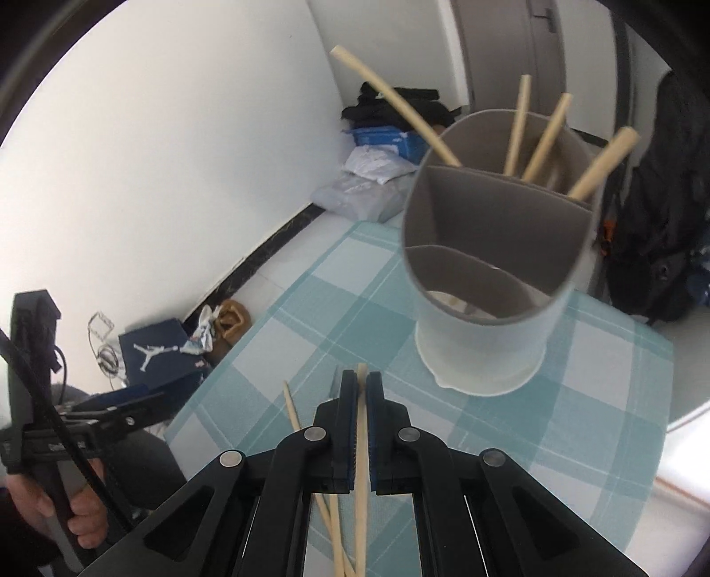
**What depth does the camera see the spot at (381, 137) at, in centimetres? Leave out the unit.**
107.8

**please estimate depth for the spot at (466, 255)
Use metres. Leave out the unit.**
0.139

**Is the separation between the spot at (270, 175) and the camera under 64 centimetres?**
No

